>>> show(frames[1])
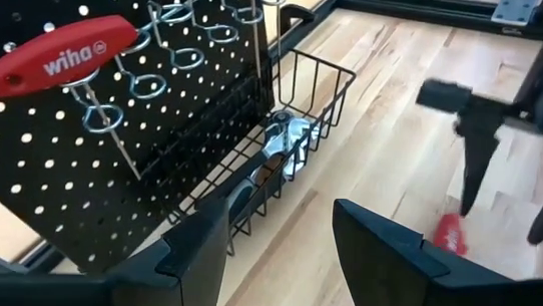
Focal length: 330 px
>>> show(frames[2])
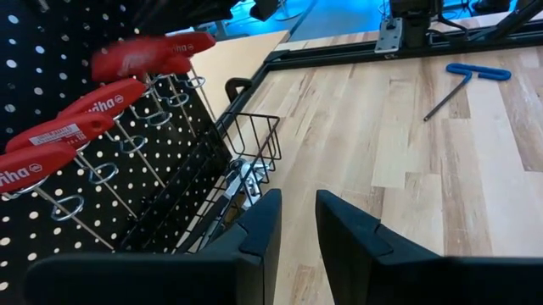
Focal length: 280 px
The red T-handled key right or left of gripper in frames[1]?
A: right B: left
B
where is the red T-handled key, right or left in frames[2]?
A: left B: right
A
